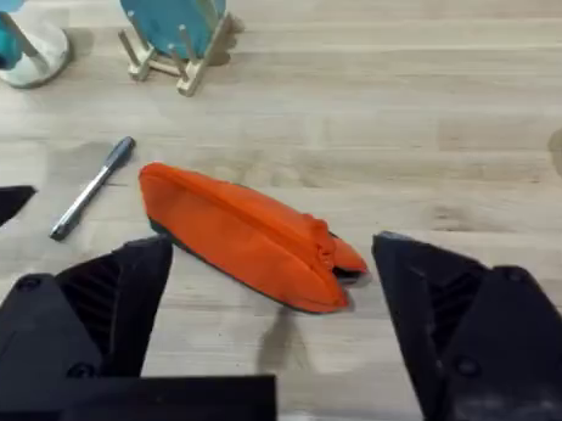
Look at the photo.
Is the bag more than 64 mm wide, edge to edge?
Answer: Yes
The bag — how long is it (millimetres)? Digits only.
Answer: 198
